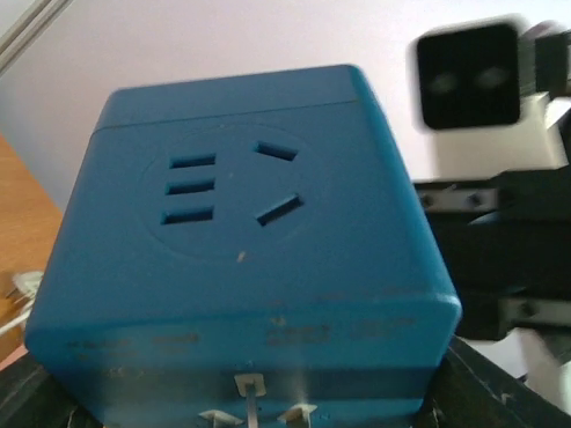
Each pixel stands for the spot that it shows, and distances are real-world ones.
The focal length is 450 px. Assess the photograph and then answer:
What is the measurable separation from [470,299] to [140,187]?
0.149m

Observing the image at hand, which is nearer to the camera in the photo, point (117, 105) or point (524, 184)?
point (117, 105)

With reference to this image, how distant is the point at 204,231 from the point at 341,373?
0.031m

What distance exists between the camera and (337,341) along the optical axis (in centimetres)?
6.6

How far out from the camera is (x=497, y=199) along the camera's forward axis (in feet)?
0.602

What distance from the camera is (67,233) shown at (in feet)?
0.231

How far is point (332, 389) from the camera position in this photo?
3.02 inches

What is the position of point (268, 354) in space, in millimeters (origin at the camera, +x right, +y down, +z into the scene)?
(-3, 20, 67)

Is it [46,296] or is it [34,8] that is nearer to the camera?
[46,296]

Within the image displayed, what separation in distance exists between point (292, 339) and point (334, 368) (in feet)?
0.037

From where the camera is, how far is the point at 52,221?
0.674 metres

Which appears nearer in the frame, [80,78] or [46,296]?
[46,296]

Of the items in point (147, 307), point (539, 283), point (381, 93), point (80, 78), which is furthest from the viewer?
point (80, 78)

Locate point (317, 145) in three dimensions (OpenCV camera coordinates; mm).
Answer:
(6, -12, 81)

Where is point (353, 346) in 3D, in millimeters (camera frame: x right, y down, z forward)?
(10, 19, 67)

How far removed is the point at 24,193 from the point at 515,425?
0.734 m

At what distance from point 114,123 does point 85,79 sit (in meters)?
0.739

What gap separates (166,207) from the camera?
0.073 meters

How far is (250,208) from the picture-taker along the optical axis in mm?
72

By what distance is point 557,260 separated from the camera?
0.577ft

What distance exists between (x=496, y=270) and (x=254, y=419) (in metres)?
0.135

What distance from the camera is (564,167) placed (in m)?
0.174

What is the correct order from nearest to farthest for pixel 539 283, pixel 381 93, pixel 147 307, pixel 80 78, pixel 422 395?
pixel 147 307, pixel 422 395, pixel 539 283, pixel 381 93, pixel 80 78
